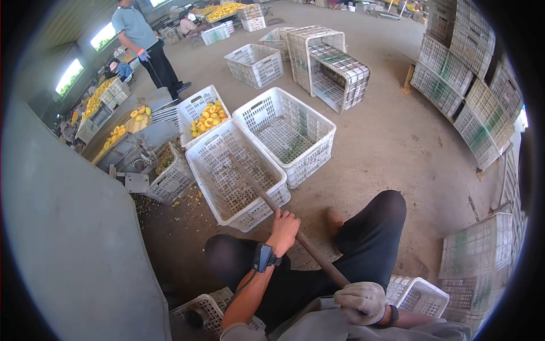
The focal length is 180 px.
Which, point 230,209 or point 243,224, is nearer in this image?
point 243,224

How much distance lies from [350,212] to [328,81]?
1098 millimetres

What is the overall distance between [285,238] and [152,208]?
1.173m

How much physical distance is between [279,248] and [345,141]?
0.902 metres

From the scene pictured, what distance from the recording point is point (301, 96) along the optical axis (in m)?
1.382

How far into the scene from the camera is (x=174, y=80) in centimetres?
162.6

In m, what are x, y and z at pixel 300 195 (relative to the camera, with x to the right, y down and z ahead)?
(0.190, 0.134, 0.972)

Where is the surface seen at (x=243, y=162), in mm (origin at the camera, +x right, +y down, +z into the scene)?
(-153, -64, 1135)

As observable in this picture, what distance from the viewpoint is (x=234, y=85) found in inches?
70.00

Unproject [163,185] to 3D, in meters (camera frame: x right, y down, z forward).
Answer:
(-0.649, 0.083, 0.968)

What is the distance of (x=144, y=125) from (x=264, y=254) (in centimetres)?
103.9

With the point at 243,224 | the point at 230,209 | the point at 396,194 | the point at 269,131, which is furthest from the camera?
the point at 269,131

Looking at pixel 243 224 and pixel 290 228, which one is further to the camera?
pixel 243 224

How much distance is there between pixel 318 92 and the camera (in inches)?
49.95

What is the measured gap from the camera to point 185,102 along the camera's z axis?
1.245 metres

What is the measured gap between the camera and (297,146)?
1.099 m

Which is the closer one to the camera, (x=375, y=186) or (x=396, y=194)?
(x=396, y=194)

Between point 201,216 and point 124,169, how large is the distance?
0.558 meters

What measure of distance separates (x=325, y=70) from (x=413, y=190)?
4.039 feet

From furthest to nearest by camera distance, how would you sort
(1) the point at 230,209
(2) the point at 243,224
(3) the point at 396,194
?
(1) the point at 230,209 → (2) the point at 243,224 → (3) the point at 396,194

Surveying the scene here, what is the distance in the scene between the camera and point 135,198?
47.53 inches

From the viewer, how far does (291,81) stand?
1.434m

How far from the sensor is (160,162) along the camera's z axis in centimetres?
129.0
